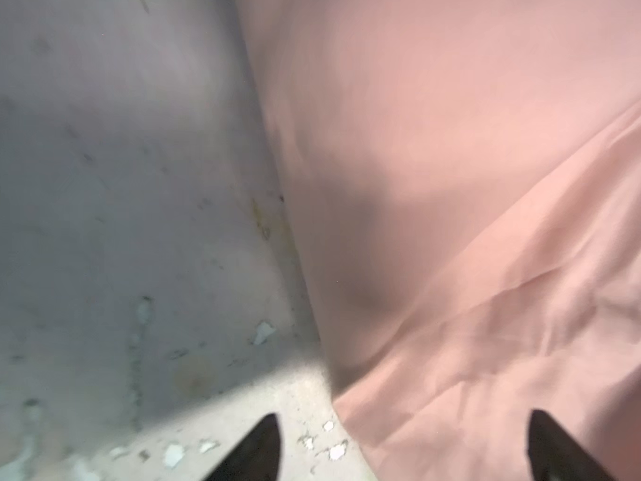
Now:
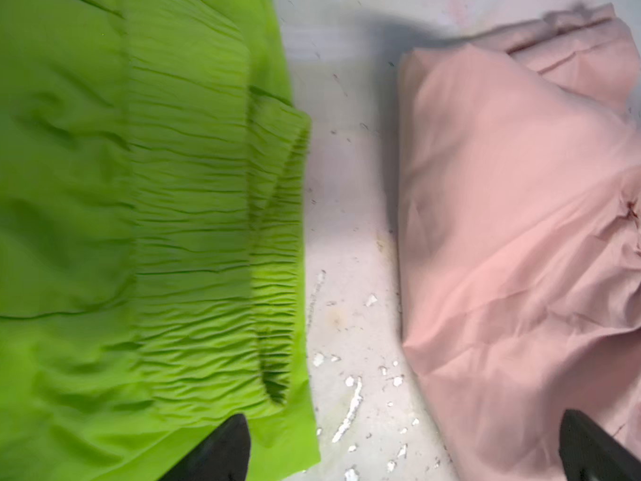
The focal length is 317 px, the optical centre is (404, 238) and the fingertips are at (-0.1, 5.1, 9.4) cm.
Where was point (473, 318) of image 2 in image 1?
[460, 330]
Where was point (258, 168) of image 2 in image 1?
out of view
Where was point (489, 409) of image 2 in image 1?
out of view
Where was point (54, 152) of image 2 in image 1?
out of view
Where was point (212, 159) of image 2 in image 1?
out of view
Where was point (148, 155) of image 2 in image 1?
out of view
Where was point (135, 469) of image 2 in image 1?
out of view
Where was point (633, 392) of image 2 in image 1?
out of view
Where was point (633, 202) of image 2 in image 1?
out of view
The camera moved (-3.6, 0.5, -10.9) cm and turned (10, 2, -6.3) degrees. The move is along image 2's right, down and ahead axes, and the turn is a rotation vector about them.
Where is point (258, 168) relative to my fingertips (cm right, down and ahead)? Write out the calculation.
Same point in image 1: out of view, so can't triangulate
Depth by eye ≈ 16.5 cm
Right of the camera ≈ -7.6 cm
Down from the camera ≈ -3.4 cm
Offset = (right, down, depth) − fingertips = (-7.6, -3.4, 16.5) − (-0.1, 5.1, 9.4) = (-7.5, -8.5, 7.1) cm
Between the fingers? no
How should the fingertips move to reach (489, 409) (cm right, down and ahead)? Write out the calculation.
Same point in image 1: out of view, so can't triangulate
Depth by eye ≈ 21.8 cm
Right of the camera ≈ 5.8 cm
Down from the camera ≈ 11.0 cm
Offset = (right, down, depth) − fingertips = (5.8, 11.0, 21.8) − (-0.1, 5.1, 9.4) = (5.9, 5.9, 12.4) cm
Between the fingers? no
